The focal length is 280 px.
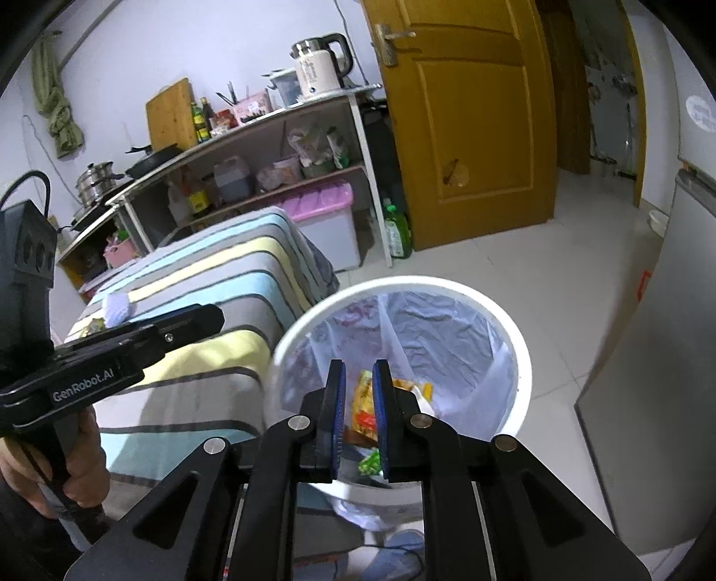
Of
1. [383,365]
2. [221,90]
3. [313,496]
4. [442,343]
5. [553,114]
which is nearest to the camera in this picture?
[383,365]

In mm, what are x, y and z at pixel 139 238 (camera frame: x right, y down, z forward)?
(-943, -270, 906)

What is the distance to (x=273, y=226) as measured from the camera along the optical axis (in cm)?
43.8

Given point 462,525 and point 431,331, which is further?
point 431,331

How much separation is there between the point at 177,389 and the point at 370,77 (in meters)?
1.428

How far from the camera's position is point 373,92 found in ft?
3.406

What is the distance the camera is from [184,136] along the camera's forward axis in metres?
0.959

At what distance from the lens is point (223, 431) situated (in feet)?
0.535

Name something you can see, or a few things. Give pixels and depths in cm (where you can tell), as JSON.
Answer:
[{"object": "white wad", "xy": [117, 309]}, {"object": "white trash bin", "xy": [510, 331], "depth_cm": 21.9}]

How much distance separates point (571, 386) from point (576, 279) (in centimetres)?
51.2

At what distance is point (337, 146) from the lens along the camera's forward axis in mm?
1058

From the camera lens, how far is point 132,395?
0.203 meters

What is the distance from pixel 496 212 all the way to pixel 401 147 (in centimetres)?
53.9

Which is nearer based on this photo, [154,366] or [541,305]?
[154,366]

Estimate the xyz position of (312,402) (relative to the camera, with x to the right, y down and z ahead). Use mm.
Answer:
(-16, 37, 94)

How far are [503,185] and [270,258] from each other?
3.648 feet

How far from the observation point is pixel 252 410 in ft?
0.618

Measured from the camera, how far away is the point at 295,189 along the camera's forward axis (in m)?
1.198
